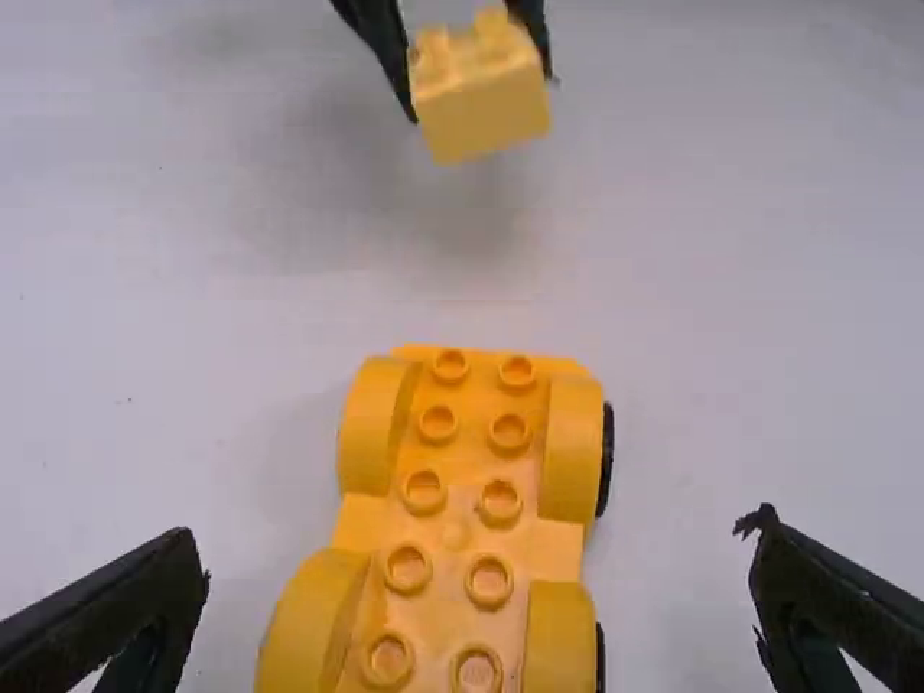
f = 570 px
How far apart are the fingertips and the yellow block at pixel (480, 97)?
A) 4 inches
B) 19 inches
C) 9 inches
A
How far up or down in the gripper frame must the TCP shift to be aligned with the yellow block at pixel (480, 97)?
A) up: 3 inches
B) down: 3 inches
A
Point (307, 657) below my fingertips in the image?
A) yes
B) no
A
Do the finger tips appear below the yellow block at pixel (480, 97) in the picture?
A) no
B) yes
B
